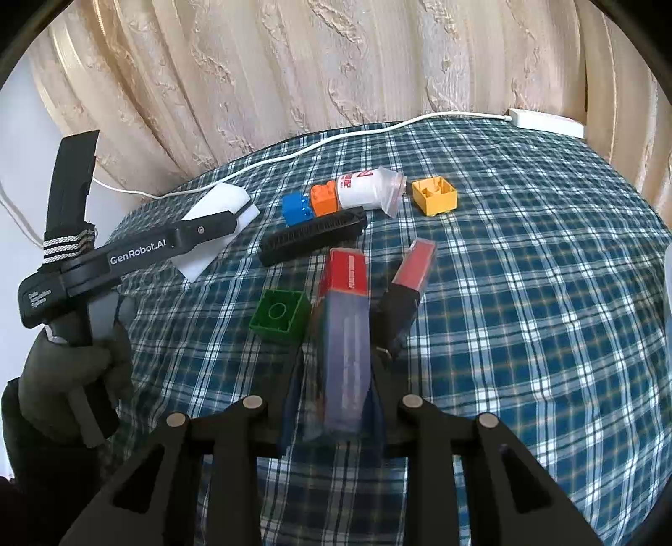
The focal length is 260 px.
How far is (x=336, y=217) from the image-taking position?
22.2 centimetres

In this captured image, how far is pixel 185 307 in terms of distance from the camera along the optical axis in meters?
0.228

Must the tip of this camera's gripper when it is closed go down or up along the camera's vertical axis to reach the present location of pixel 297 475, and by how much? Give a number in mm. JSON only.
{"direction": "down", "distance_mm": 68}

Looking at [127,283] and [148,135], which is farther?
[148,135]

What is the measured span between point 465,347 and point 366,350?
2.93 inches

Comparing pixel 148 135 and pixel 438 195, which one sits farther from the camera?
pixel 148 135

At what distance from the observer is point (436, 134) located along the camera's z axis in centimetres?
33.0

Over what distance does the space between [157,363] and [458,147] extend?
0.438 m

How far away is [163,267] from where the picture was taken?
0.298m

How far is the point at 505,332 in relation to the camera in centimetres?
13.1

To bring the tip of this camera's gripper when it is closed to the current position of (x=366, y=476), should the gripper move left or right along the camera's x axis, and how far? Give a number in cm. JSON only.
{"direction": "right", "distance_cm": 1.8}

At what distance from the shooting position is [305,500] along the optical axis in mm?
104

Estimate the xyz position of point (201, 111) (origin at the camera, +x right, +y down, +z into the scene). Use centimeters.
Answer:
(-25.6, -34.7, 38.0)

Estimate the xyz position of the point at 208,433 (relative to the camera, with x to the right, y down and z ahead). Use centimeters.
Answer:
(-3.8, 4.6, 6.5)

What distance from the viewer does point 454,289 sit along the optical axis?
0.161 metres

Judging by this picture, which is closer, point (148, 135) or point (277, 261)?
point (277, 261)

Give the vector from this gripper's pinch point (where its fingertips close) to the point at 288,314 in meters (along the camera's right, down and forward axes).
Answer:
(-0.028, -0.018, 0.035)

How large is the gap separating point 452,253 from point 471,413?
0.384ft

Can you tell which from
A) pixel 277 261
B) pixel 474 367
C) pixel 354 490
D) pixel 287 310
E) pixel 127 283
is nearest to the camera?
pixel 354 490

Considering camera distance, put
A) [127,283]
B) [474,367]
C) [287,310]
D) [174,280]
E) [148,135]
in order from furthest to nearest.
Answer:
[148,135], [127,283], [174,280], [287,310], [474,367]

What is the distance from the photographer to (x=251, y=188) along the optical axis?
357 mm

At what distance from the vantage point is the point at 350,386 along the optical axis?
3.61 inches

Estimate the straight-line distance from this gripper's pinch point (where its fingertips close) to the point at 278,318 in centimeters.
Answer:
5.0

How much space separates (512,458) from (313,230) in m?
0.208

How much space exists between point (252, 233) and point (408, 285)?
19.0 centimetres

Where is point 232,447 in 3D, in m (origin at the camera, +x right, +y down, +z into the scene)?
(-0.027, 0.043, 0.056)

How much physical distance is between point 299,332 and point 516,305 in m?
0.145
